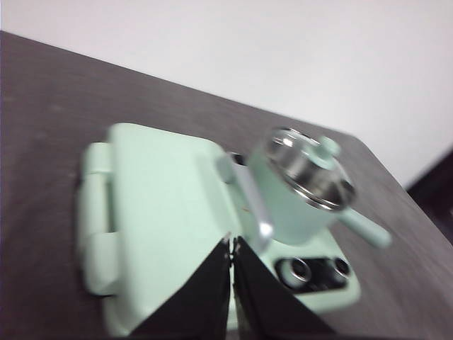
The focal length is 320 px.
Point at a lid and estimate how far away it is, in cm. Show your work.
Position in the image: (306, 162)
Opposite edges: (277, 129), (350, 202)
Size in the image = √((350 - 277)² + (202 - 129)²) = 103 px
Real size ≈ 14.5 cm
Distance = focal length × real size / size in the image = 320 × 14.5 / 103 = 45.0 cm
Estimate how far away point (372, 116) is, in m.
1.112
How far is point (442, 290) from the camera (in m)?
0.679
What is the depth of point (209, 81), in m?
0.789
